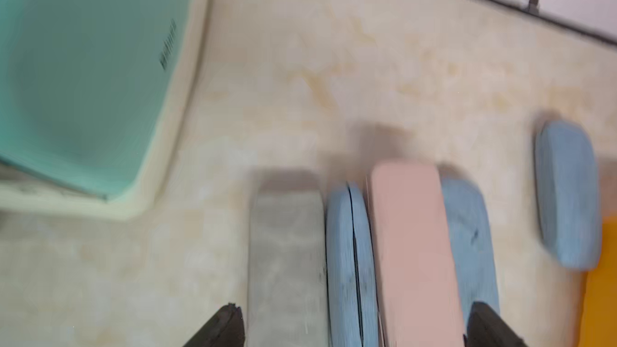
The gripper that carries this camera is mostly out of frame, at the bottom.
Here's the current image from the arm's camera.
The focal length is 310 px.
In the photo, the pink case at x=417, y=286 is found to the right of the gripper.
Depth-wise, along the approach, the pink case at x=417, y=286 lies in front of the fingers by 4.4 in.
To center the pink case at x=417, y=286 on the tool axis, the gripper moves 2.2 in to the right and 4.4 in down.
